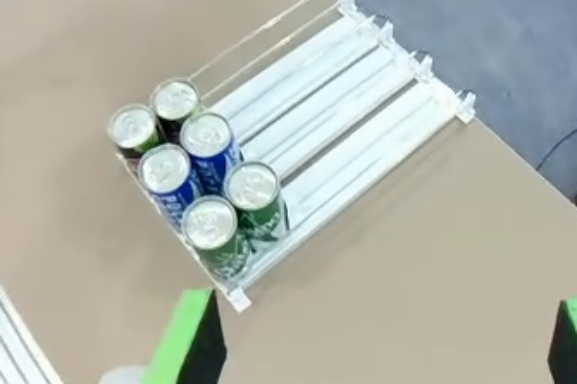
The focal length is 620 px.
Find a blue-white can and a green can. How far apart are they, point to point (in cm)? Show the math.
Blue-white can: pixel (207, 136), depth ≈ 59.9 cm
Green can: pixel (252, 188), depth ≈ 57.5 cm
Gap in the image plane ≈ 7.0 cm
Depth gap = 59.9 - 57.5 = 2.4 cm
Distance = √(gap in the image plane² + depth gap²) = √(7.0² + 2.4²) = 7.4 cm
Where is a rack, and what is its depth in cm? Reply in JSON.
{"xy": [345, 104], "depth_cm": 78.2}
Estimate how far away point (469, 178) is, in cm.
74.9
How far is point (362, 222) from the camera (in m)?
0.715
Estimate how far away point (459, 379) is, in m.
0.634
